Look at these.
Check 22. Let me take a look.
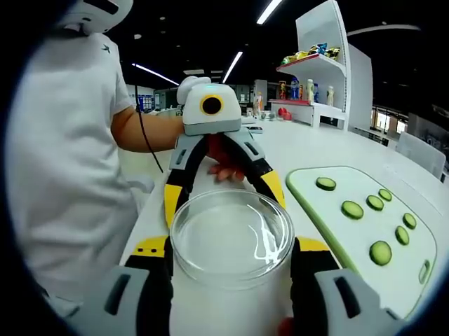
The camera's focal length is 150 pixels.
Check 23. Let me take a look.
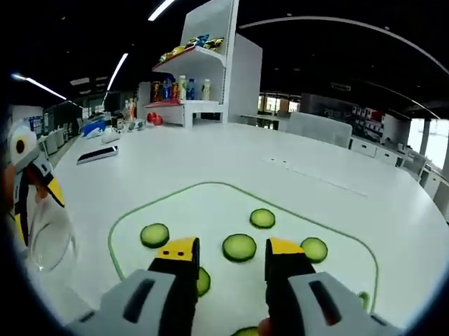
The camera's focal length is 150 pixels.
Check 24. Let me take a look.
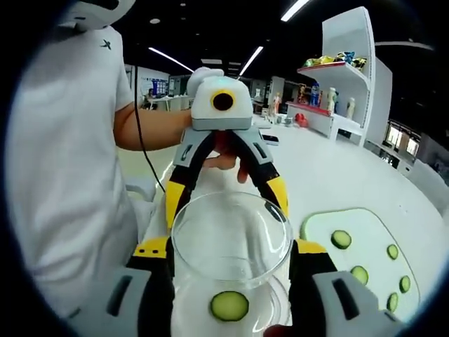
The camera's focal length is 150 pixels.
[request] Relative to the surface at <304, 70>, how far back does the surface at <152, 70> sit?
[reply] 141.5 inches.
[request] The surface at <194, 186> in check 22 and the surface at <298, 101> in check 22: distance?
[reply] 39.8 inches.
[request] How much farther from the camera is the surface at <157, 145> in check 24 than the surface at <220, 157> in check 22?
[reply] 2.1 inches.
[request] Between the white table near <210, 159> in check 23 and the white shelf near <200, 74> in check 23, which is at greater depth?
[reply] The white shelf.
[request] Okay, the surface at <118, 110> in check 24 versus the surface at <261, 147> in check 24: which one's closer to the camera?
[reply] The surface at <261, 147> in check 24.
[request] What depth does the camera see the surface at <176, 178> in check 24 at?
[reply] 5.7 inches.
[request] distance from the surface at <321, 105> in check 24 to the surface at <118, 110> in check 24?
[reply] 51.5 inches.
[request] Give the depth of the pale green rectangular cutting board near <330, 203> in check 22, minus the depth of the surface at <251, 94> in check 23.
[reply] -106.4 inches.
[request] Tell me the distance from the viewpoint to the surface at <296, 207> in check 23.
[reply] 7.8 inches.
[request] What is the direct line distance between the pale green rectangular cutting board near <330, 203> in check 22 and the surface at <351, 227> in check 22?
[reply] 1.8 inches.
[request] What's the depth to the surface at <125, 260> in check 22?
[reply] 3.5 inches.
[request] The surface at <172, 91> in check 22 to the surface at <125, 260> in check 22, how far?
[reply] 273.7 inches.
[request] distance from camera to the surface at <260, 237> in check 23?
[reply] 5.8 inches.
